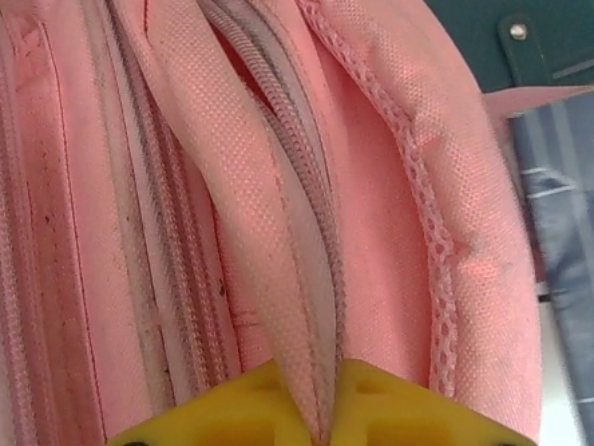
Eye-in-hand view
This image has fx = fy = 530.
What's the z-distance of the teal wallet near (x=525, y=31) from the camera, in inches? 11.1
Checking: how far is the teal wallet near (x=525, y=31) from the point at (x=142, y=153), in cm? 25.2
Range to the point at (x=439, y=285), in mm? 105
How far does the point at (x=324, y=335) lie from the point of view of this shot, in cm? 7.6
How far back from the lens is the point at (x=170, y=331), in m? 0.107
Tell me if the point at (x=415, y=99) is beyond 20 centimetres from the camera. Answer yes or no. no
